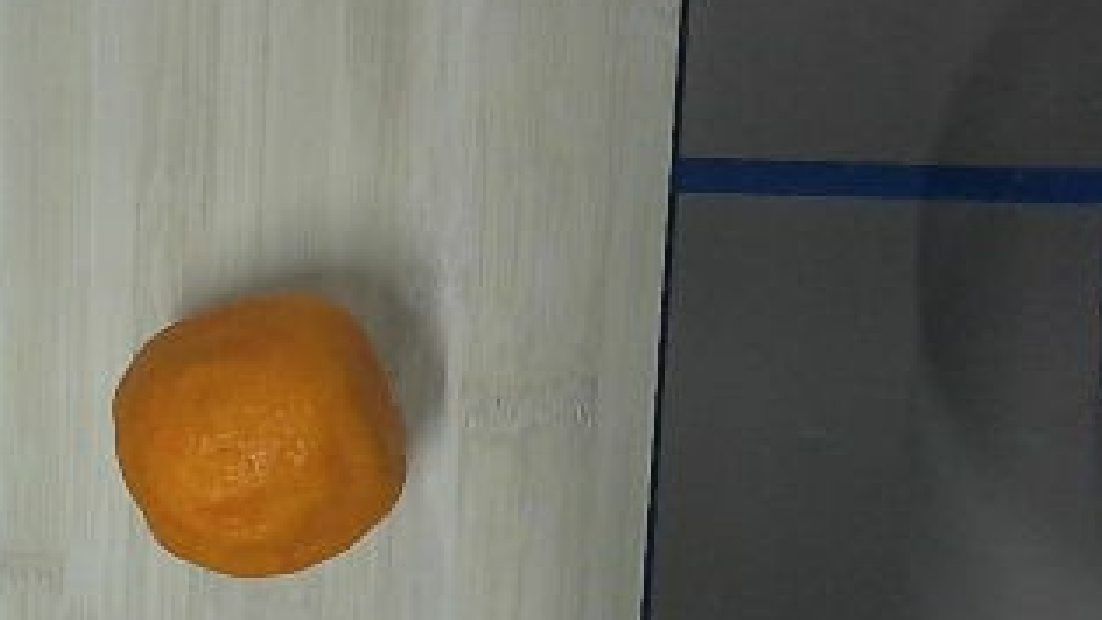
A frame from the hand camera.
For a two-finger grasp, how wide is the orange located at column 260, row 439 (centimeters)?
around 7.1 cm
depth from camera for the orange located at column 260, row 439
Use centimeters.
around 40.3 cm
